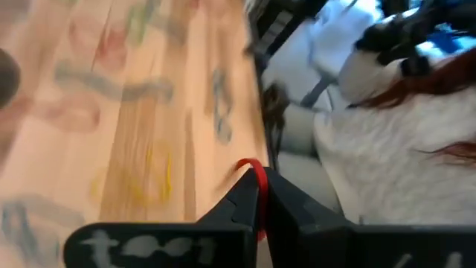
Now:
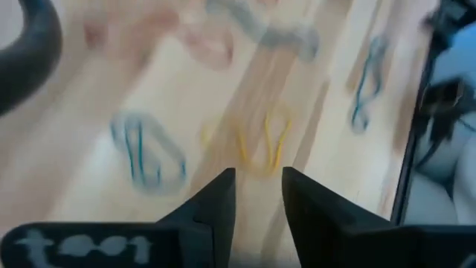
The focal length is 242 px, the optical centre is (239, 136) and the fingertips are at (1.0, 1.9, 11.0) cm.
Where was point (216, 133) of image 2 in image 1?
[105, 186]
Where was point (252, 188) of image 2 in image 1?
[155, 219]
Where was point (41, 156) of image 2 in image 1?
out of view
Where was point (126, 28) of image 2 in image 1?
out of view
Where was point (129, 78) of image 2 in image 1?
out of view
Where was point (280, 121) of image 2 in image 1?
[161, 155]
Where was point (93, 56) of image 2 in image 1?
out of view
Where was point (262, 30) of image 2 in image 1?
[119, 88]
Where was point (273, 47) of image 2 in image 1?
[135, 100]
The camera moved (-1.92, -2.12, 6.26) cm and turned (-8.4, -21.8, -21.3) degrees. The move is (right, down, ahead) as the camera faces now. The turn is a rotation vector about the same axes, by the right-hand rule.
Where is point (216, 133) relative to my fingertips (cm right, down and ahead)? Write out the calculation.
Same point in image 1: (105, 186)
Lens distortion: small
Corrected for the turn = (105, 186) rotated by (8.4, 21.8, 21.3) degrees = (206, 117)
Shift in y = 117 − 133 = -16 px
Pixels from centre = 117 − 136 = -19 px
Depth = (focal length × move down − pixels from centre × move ahead) / shift = (242 × (-2.12) − (-19) × 6.26) / (-16) = (-513.04 − (-118.94)) / (-16) = -394.1 / (-16) = 24.6 cm
Right of the camera = (x − centre x) × depth / focal length = (216 − 239) × 24.6 / 242 = -2.3 cm
Down from the camera = (y − centre y) × depth / focal length = (133 − 136) × 24.6 / 242 = -0.3 cm
Offset = (right, down, depth) − fingertips = (-2.3, -0.3, 24.6) − (1.0, 1.9, 11.0) = (-3.3, -2.2, 13.6) cm
Would closing now pinch that exact spot? no
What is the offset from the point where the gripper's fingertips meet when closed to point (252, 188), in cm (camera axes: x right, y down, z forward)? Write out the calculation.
Same point in image 1: (155, 219)
Lens distortion: small
Corrected for the turn = (155, 219) rotated by (8.4, 21.8, 21.3) degrees = (234, 161)
Shift in y = 161 − 188 = -27 px
Pixels from centre = 161 − 136 = 25 px
Depth = (focal length × move down − pixels from centre × move ahead) / shift = (242 × (-2.12) − 25 × 6.26) / (-27) = (-513.04 − 156.5) / (-27) = -669.54 / (-27) = 24.8 cm
Right of the camera = (x − centre x) × depth / focal length = (252 − 239) × 24.8 / 242 = 1.3 cm
Down from the camera = (y − centre y) × depth / focal length = (188 − 136) × 24.8 / 242 = 5.3 cm
Offset = (right, down, depth) − fingertips = (1.3, 5.3, 24.8) − (1.0, 1.9, 11.0) = (0.3, 3.4, 13.8) cm
Would closing now pinch that exact spot? no
